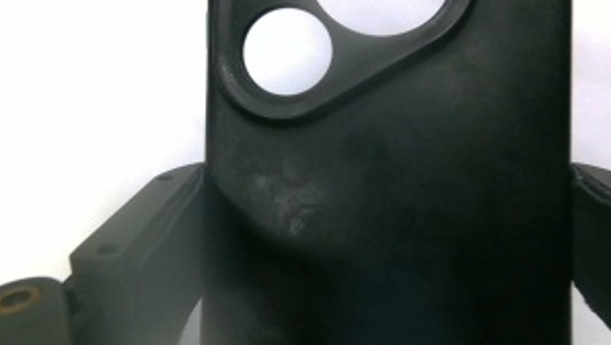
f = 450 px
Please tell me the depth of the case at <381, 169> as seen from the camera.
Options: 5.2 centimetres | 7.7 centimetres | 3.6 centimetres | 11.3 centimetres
7.7 centimetres
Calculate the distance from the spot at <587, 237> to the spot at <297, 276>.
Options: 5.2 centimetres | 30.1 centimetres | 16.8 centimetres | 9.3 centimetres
5.2 centimetres
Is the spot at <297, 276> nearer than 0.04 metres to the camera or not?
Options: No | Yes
No
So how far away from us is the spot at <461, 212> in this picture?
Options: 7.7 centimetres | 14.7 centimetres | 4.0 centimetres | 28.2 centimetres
7.7 centimetres
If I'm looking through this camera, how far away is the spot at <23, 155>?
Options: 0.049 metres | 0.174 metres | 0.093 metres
0.174 metres
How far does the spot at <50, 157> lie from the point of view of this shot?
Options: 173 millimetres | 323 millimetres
173 millimetres
